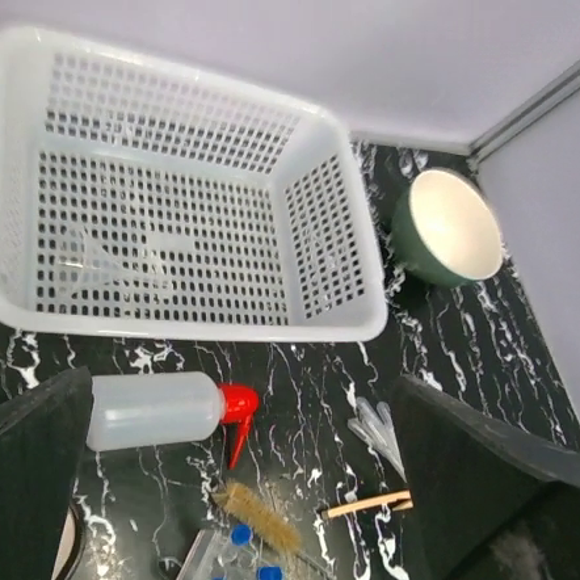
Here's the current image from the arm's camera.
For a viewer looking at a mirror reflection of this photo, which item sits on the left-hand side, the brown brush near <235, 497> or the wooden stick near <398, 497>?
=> the wooden stick
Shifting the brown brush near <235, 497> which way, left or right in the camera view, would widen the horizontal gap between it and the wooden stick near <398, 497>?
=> left
